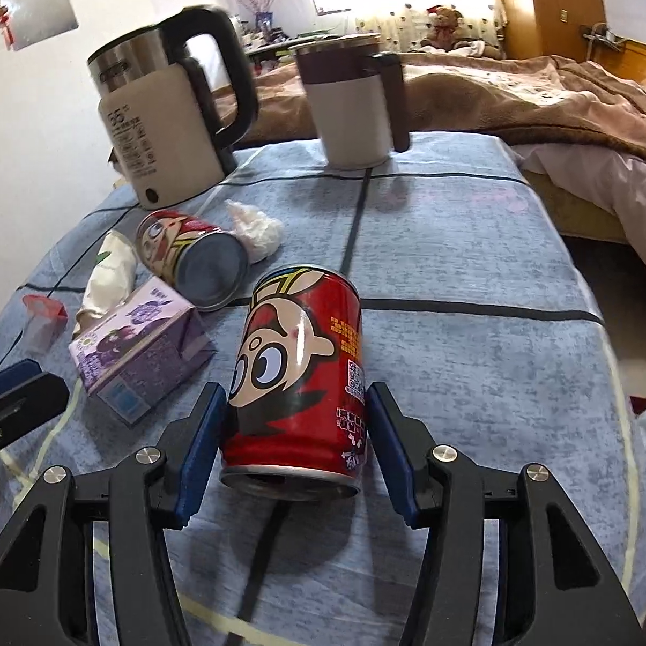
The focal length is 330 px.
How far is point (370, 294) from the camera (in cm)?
18.1
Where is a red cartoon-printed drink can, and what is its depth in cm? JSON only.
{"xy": [300, 372], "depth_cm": 10.3}
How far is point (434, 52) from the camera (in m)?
1.64
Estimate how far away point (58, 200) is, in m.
1.10
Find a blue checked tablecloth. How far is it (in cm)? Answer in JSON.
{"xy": [482, 249], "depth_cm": 18.4}
